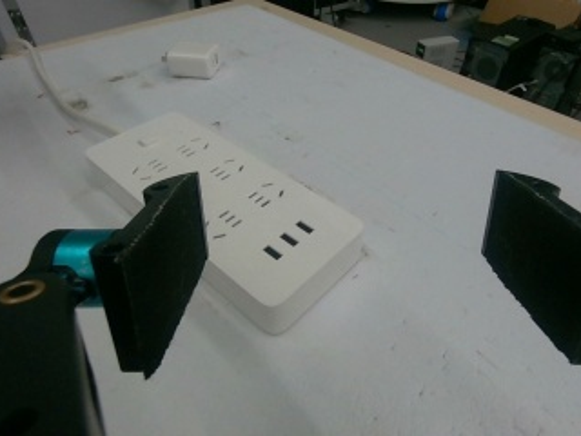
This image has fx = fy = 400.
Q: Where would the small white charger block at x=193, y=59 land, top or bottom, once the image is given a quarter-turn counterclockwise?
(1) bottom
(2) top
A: (1)
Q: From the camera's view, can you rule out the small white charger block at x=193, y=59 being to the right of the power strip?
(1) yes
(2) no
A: (1)
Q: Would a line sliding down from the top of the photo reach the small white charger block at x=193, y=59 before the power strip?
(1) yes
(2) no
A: (1)
